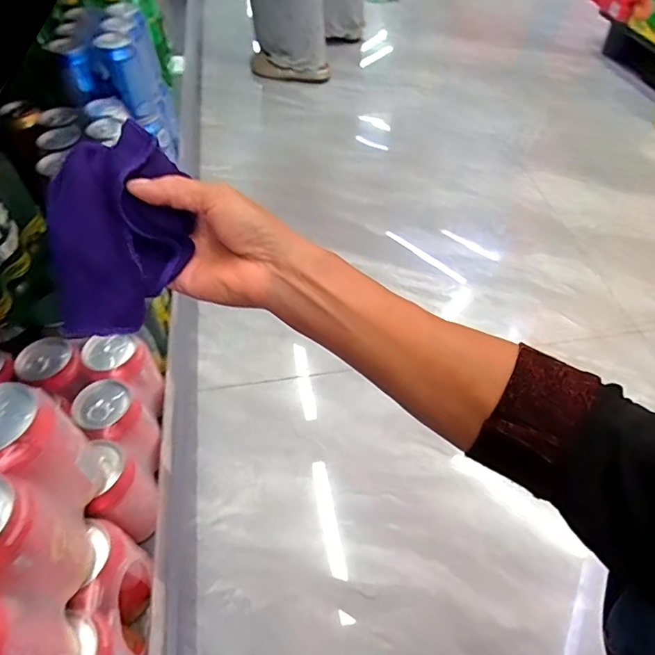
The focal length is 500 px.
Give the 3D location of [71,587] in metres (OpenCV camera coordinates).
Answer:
(-0.187, 0.190, 0.366)

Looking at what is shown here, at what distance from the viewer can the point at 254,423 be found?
2.425 ft

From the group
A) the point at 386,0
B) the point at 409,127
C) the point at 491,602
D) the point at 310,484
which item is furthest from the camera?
the point at 386,0

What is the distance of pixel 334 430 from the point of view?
0.716 metres

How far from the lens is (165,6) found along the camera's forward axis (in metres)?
1.252

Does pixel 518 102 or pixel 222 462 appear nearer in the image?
pixel 222 462

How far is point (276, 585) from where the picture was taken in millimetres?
593

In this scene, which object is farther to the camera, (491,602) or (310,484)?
(310,484)

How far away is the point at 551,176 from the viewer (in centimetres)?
115.4

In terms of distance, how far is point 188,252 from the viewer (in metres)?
0.345

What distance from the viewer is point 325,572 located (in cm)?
60.3

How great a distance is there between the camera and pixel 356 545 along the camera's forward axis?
24.62 inches

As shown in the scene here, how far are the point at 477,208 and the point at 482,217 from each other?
3.2cm

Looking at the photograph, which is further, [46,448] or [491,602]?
[491,602]

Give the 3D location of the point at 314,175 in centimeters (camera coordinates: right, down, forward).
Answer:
(-2.8, -33.2, 109.5)

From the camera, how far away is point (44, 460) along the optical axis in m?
0.341

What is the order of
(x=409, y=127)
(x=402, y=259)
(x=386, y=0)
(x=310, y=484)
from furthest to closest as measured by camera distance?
1. (x=386, y=0)
2. (x=409, y=127)
3. (x=402, y=259)
4. (x=310, y=484)

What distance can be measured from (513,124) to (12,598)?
139.9cm

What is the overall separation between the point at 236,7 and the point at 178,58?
787mm

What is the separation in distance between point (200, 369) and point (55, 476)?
469 millimetres

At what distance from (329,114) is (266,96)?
0.187 meters

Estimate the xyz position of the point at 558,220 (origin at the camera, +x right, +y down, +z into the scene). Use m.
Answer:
(0.483, -0.223, 1.047)

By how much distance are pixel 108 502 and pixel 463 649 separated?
0.417 metres
